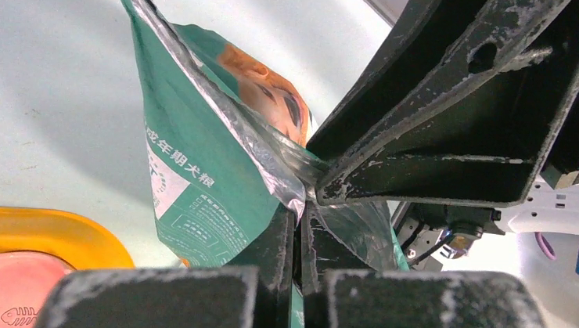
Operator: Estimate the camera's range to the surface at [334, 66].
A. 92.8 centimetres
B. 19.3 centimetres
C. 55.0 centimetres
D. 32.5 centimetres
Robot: C. 55.0 centimetres
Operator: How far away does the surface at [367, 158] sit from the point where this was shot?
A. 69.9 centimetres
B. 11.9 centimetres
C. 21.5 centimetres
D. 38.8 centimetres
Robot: B. 11.9 centimetres
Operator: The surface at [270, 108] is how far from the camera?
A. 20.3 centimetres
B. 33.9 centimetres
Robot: A. 20.3 centimetres
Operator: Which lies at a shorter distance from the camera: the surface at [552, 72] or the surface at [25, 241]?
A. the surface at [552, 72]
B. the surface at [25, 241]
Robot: A. the surface at [552, 72]
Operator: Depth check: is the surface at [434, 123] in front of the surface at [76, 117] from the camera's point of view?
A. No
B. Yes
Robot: B. Yes
